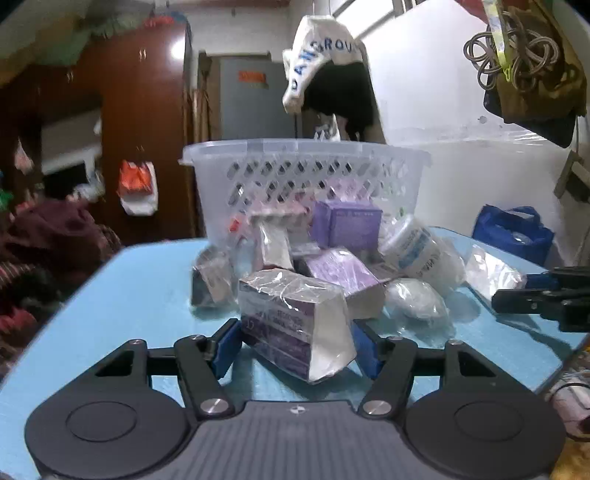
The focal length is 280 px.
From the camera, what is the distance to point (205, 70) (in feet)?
7.41

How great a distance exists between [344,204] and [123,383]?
213 mm

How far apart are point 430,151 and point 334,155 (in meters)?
0.92

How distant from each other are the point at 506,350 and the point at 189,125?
104.40 inches

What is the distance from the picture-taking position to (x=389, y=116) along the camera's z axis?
3.720ft

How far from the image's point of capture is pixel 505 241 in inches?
21.26

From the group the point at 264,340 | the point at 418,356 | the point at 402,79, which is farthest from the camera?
the point at 402,79

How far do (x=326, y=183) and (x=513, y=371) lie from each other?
0.746ft

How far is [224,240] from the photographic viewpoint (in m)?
0.27

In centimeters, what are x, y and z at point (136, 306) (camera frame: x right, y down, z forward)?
(-13.5, 3.7, 20.4)

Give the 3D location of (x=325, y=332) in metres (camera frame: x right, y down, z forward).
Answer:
(0.012, 0.029, 0.111)

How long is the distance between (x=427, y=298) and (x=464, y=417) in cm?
11.8

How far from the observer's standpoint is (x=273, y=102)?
7.871 ft

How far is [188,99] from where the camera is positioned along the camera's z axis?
2.08 meters

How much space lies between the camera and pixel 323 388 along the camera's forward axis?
12.6 cm

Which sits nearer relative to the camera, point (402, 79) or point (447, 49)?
point (447, 49)

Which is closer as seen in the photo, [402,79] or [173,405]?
[173,405]

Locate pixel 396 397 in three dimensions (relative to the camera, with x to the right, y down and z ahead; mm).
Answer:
(26, 35, 61)

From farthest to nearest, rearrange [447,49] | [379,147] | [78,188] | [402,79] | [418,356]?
[78,188] > [402,79] > [447,49] > [379,147] > [418,356]

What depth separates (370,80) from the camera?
1200 millimetres

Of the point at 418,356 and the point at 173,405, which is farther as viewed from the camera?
the point at 418,356

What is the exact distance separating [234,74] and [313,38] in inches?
61.68

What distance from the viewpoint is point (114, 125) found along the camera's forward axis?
176.9 centimetres
